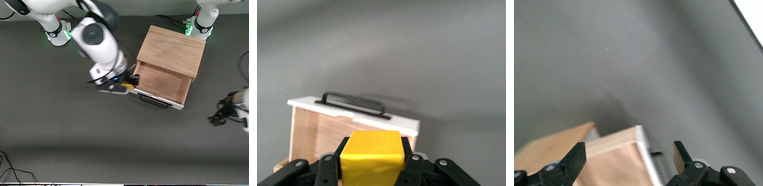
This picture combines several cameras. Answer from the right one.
Q1. Tell me which way, left or right, the TCP should go for the drawer at (615,158). Return JSON.
A1. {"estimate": "left"}

Q2. What's the vertical misalignment between the gripper heading and the drawer at (615,158), seen in the wrist cam in mm? Return JSON. Count down as positive.
A2. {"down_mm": 136}

Q3. Tell me the along-axis distance from the gripper's tips to the drawer at (615,158). In mm, please. Return JSON.
A3. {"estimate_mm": 236}

